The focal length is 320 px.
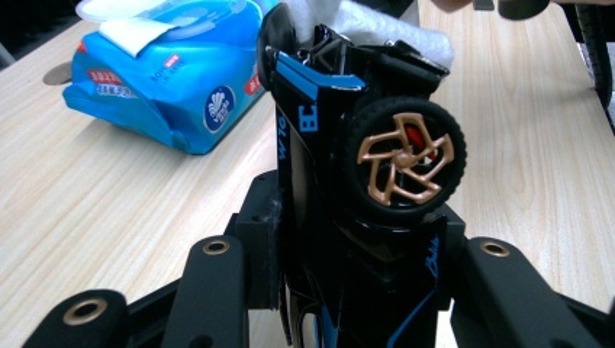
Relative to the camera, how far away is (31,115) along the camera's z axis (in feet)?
0.992

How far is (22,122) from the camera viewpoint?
296 millimetres

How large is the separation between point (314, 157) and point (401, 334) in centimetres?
4.6

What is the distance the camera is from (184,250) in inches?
7.84

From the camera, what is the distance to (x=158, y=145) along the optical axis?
261mm

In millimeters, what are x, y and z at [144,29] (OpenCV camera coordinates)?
(-119, -105, 227)

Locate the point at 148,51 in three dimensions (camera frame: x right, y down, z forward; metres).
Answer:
(-0.112, -0.086, 0.220)

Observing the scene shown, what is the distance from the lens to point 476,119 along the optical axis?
252 mm

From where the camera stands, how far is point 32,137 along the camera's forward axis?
0.281 meters

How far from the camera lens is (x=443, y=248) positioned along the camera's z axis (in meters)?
0.069

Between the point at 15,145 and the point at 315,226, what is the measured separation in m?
0.331

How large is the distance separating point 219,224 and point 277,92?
153 millimetres

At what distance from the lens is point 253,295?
0.249 feet

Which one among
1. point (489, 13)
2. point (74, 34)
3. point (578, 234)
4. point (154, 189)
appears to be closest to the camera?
point (578, 234)

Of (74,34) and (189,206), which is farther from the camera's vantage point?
(74,34)

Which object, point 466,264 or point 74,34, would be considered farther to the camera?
point 74,34
